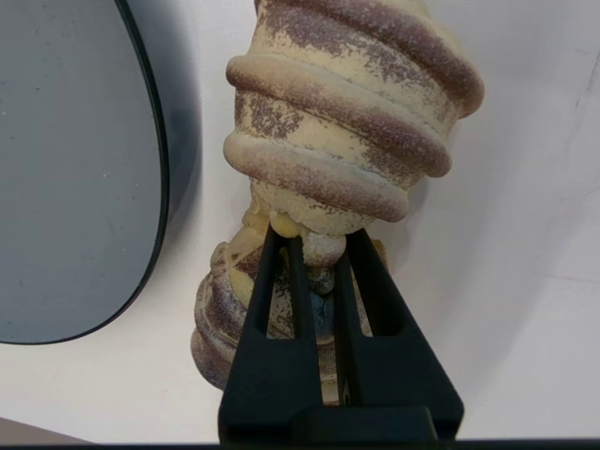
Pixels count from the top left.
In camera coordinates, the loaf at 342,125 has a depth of 0.08 m.
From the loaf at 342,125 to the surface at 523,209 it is 0.09 m.
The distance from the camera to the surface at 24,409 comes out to 0.28 m.
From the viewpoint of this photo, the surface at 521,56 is 0.12 m away.
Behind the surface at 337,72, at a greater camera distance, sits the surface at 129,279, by 0.07 m.
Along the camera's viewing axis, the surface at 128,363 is 0.23 m out.
